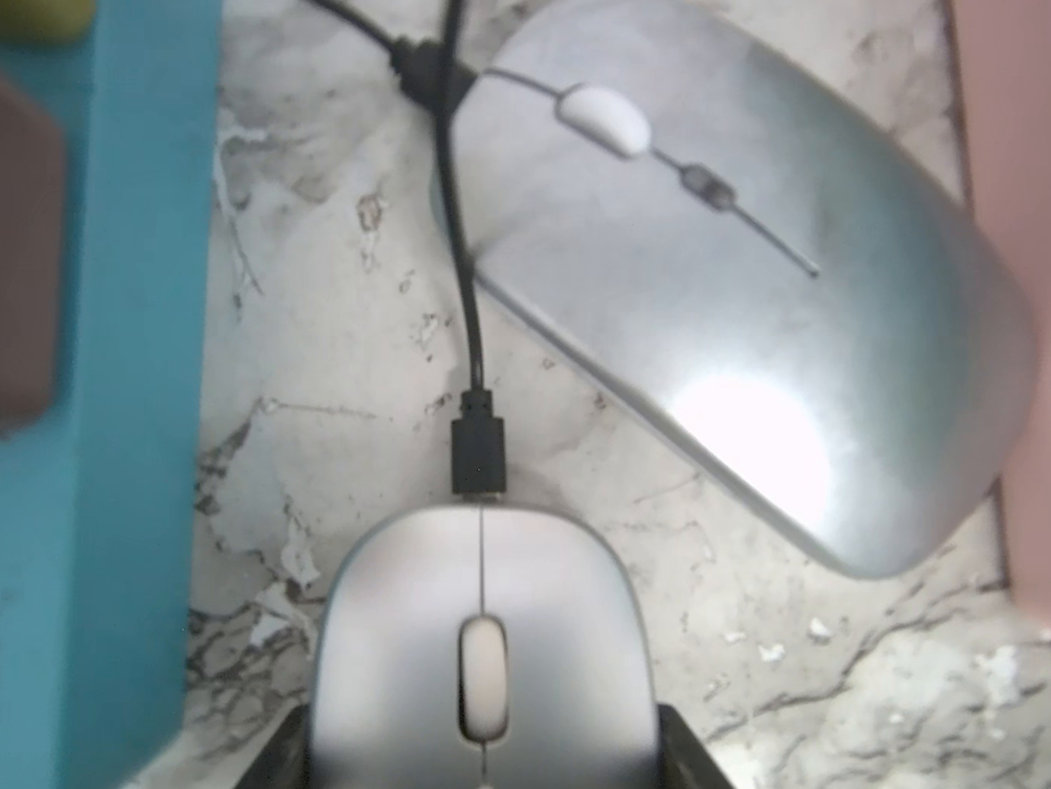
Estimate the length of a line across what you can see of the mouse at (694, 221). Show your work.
Actual size ≈ 11.4 cm
Edges: (494, 57), (999, 471)
Size in the image = sqrt((999 - 494)^2 + (471 - 57)^2) = 653 px
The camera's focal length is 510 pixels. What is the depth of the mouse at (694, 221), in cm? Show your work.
Distance from the camera = focal length * actual size / size in the image = 510 * 11.4 / 653 = 8.9 cm
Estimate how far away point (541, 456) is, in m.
0.100
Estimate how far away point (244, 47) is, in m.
0.102
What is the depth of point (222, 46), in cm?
10.2
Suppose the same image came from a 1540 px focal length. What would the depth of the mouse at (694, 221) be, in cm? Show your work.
Distance from the camera = focal length * actual size / size in the image = 1540 * 11.4 / 653 = 26.9 cm
